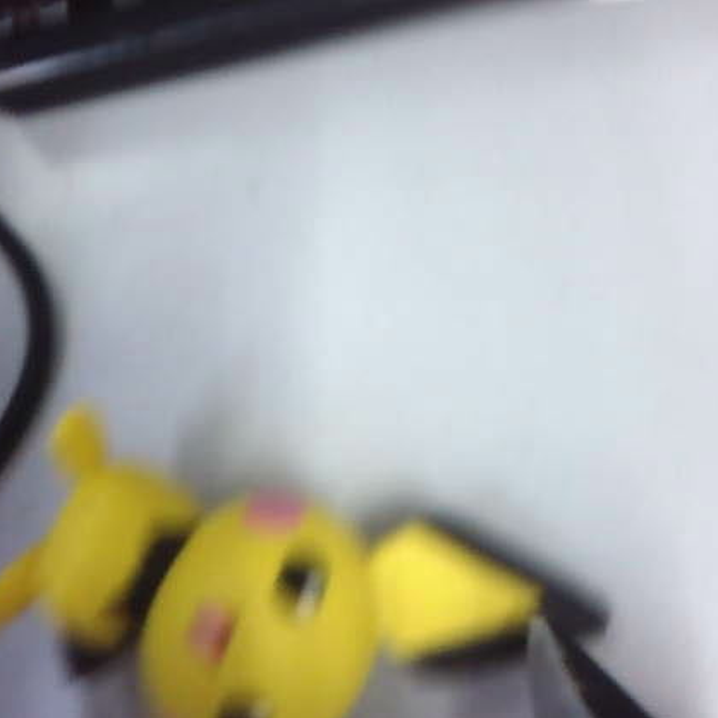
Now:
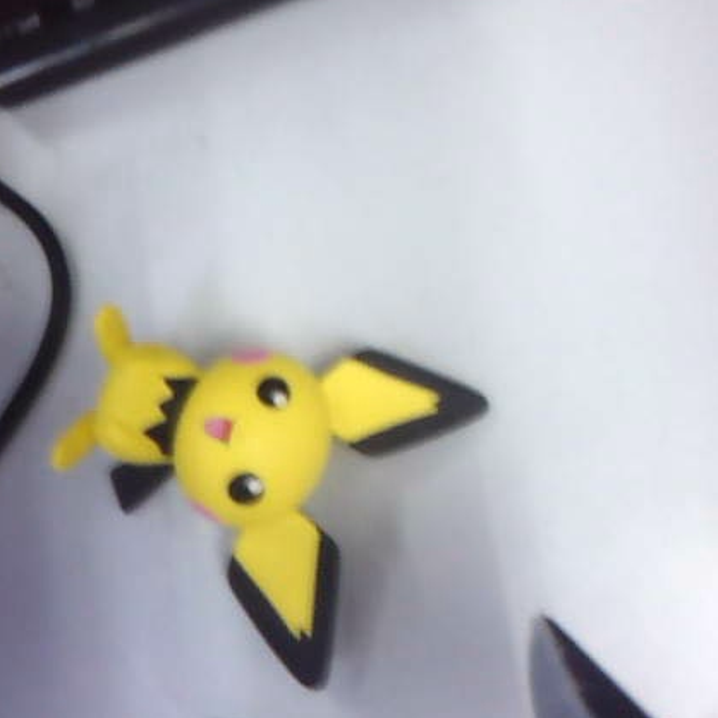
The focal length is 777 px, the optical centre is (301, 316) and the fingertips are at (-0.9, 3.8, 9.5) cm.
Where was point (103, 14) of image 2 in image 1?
[148, 11]
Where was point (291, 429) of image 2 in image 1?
[319, 639]
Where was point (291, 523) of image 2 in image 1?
out of view
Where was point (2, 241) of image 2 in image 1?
out of view
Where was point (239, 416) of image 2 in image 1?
[243, 611]
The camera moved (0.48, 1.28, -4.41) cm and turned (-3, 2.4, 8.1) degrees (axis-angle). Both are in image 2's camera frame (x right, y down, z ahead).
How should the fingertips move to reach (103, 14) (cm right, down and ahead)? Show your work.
Same point in image 1: (148, 11)
Lens distortion: small
With the camera's turn undone = (148, 11) rotated by (3, -2.4, -8.1) degrees = (64, -12)
Parallax in x = 64 - 103 = -39 px
Pixels from centre = 64 - 301 = -237 px
Depth = (focal length * move right - pixels from centre * move ahead) / parallax = (777 * 0.48 - (-237) * (-4.41)) / (-39) = (372.96 - 1045.17) / (-39) = -672.21 / (-39) = 17.2 cm
Right of the camera = (x - centre x) * depth / focal length = (103 - 301) * 17.2 / 777 = -4.4 cm
Down from the camera = (y - centre y) * depth / focal length = (14 - 316) * 17.2 / 777 = -6.7 cm
Offset = (right, down, depth) - fingertips = (-4.4, -6.7, 17.2) - (-0.9, 3.8, 9.5) = (-3.5, -10.5, 7.7) cm
If I closed now, would that point be between the fingertips? no
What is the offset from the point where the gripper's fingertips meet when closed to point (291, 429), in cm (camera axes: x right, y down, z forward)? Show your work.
Same point in image 1: (319, 639)
Lens distortion: small
With the camera's turn undone = (319, 639) rotated by (3, -2.4, -8.1) degrees = (328, 589)
Parallax in y = 589 - 429 = 160 px
Pixels from centre = 589 - 316 = 273 px
Depth = (focal length * move down - pixels from centre * move ahead) / parallax = (777 * 1.28 - 273 * (-4.41)) / 160 = (994.56 - (-1203.93)) / 160 = 2198.49 / 160 = 13.7 cm
Right of the camera = (x - centre x) * depth / focal length = (291 - 301) * 13.7 / 777 = -0.2 cm
Down from the camera = (y - centre y) * depth / focal length = (429 - 316) * 13.7 / 777 = 2.0 cm
Offset = (right, down, depth) - fingertips = (-0.2, 2.0, 13.7) - (-0.9, 3.8, 9.5) = (0.7, -1.8, 4.2) cm
If I closed now, would that point be between the fingertips? no
